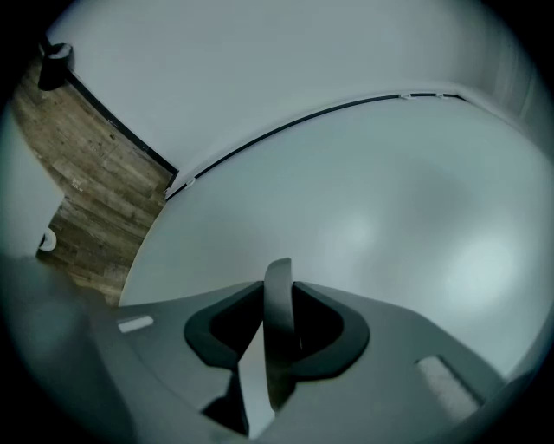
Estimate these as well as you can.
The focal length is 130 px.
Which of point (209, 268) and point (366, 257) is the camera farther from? Point (209, 268).
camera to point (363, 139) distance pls 0.310m.
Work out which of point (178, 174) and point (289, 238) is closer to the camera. Point (289, 238).
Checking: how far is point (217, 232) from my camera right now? 0.420m.
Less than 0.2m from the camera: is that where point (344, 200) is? Nope.
